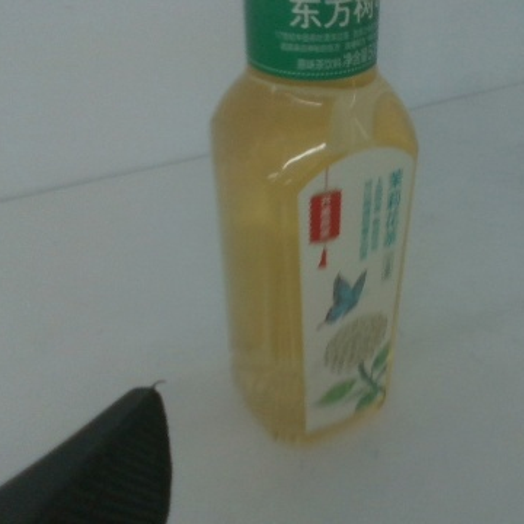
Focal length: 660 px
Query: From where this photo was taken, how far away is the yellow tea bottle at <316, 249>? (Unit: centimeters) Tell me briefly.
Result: 20.7 cm.
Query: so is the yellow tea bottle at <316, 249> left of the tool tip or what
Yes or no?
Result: yes
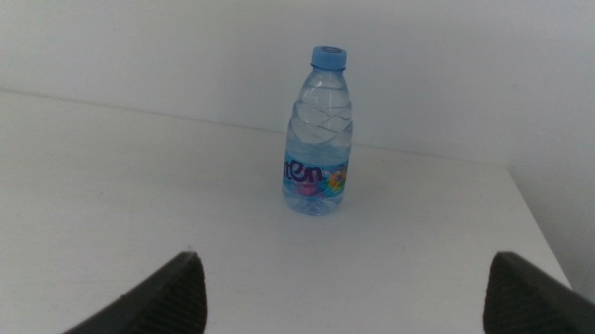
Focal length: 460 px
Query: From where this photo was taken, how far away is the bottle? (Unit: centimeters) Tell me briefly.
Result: 42.6 cm.
